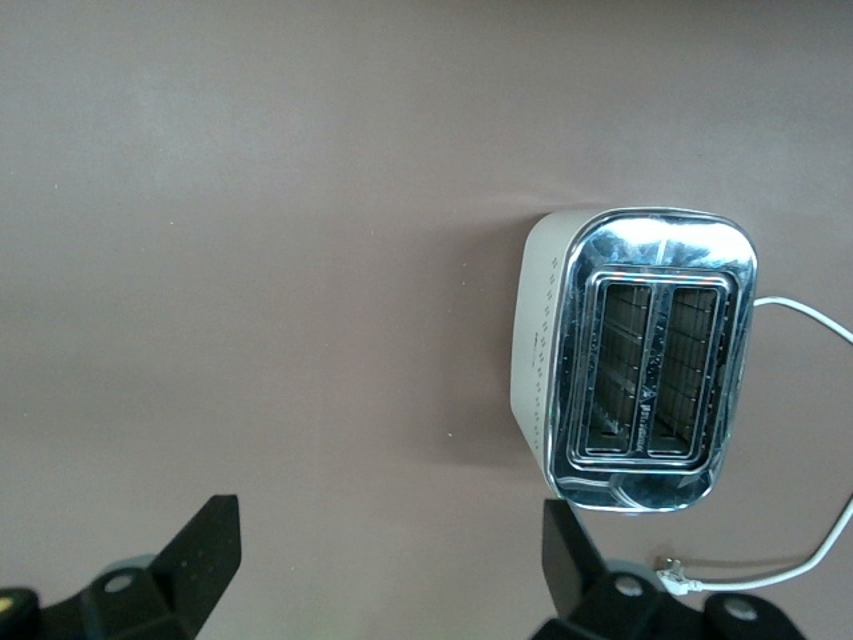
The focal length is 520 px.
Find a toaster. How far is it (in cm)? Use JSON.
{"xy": [637, 296], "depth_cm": 40.9}
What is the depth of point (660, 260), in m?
0.385
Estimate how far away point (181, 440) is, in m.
0.589
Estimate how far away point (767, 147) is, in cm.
54.6
